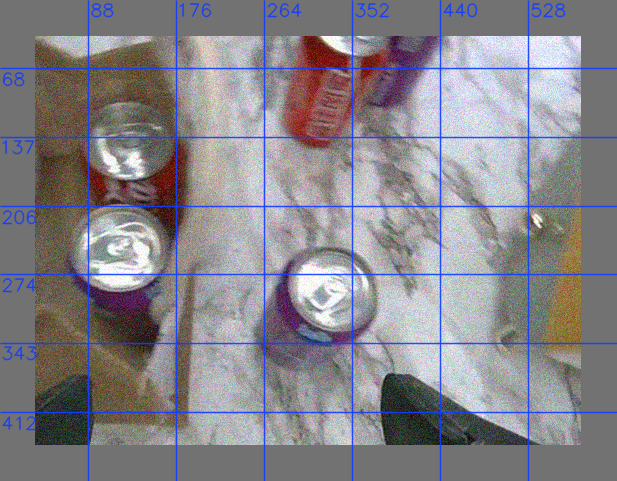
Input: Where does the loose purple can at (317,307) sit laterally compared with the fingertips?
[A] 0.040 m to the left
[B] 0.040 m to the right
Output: B
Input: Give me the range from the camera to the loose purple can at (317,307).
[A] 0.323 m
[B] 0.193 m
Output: A
